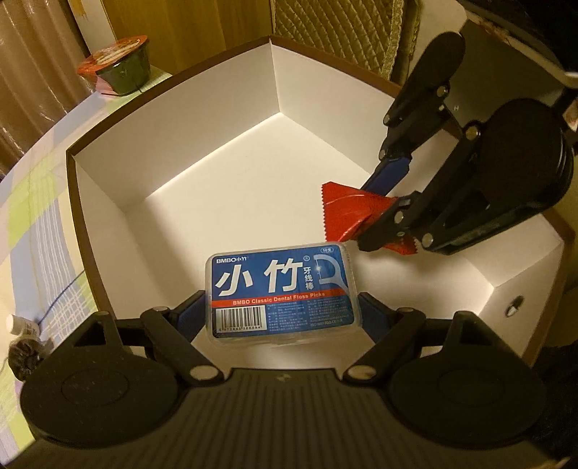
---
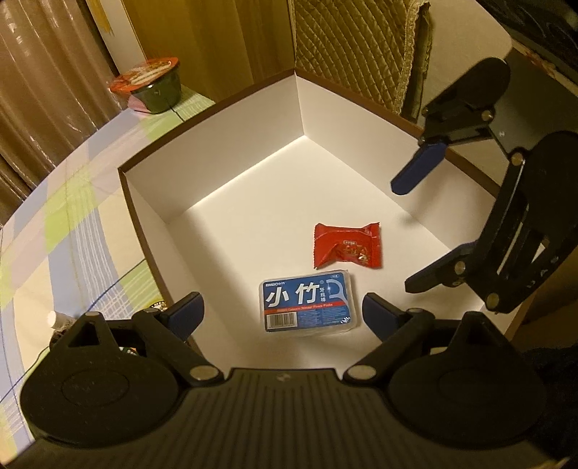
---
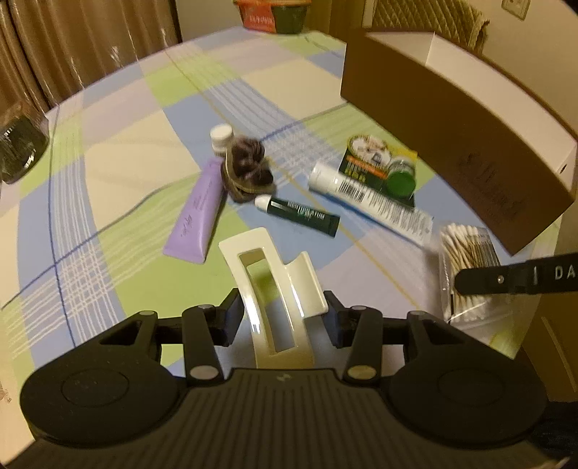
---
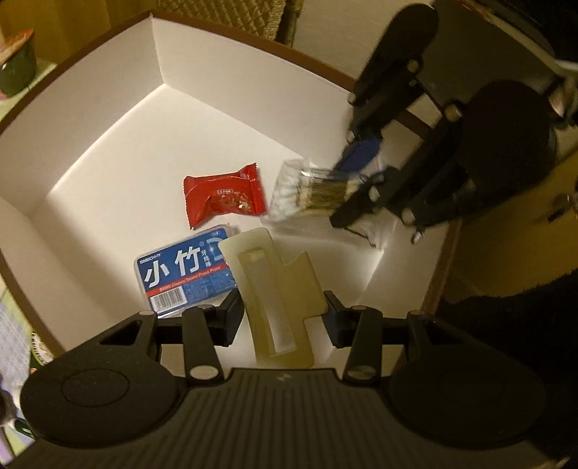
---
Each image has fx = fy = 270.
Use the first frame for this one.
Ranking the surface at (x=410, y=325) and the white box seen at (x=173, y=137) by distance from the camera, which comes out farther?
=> The white box seen at (x=173, y=137) is further.
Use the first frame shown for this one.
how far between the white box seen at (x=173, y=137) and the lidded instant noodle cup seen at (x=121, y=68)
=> It's about 28.1 centimetres.
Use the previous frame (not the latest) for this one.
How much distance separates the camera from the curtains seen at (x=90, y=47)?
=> The depth is 86.5 centimetres.
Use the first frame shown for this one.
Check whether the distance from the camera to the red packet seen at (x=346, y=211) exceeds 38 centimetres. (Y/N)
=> N
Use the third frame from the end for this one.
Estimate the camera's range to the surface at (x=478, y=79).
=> It's roughly 12.1 centimetres from the lens.
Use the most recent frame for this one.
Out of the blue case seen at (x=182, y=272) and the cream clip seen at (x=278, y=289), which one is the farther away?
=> Farther: the blue case
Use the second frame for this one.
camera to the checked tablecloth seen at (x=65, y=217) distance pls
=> I'd say 39.6 centimetres.
